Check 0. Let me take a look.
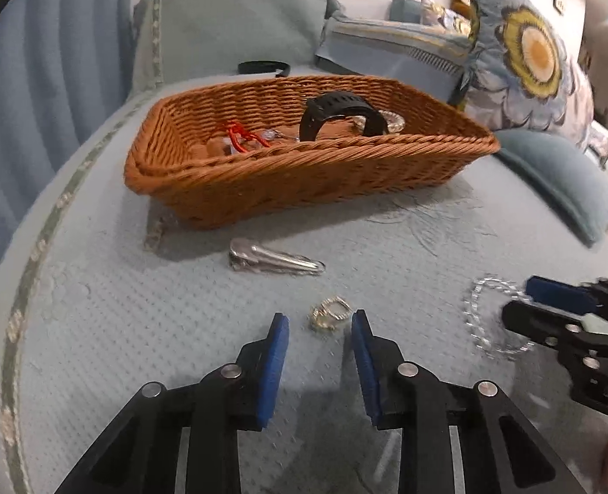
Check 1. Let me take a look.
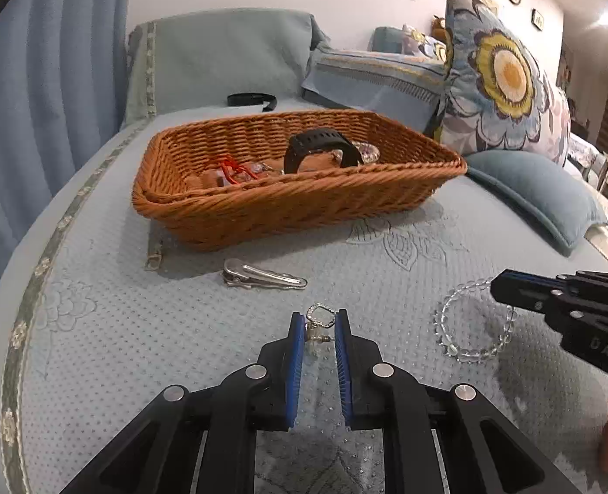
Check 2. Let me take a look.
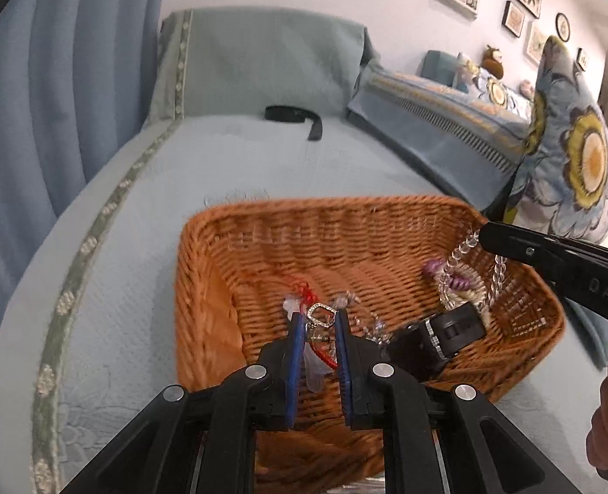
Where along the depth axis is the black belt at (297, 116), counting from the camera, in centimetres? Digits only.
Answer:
79.7
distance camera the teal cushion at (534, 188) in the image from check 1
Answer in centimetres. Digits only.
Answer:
29.7
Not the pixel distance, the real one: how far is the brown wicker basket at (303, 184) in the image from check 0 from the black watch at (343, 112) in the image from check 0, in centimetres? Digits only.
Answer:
5.3
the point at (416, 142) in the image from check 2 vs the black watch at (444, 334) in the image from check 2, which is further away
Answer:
point at (416, 142) in the image from check 2
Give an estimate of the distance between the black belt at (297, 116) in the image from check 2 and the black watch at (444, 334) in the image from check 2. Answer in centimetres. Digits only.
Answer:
83.0
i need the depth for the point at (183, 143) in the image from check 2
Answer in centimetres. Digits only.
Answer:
53.7
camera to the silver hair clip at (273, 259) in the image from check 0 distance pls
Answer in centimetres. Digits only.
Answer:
15.1
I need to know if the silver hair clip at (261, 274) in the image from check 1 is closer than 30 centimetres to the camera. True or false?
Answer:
true
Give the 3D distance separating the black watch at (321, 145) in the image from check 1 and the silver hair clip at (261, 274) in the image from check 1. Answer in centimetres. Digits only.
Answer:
10.0
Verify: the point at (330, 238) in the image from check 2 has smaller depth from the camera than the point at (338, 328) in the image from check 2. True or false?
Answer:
false
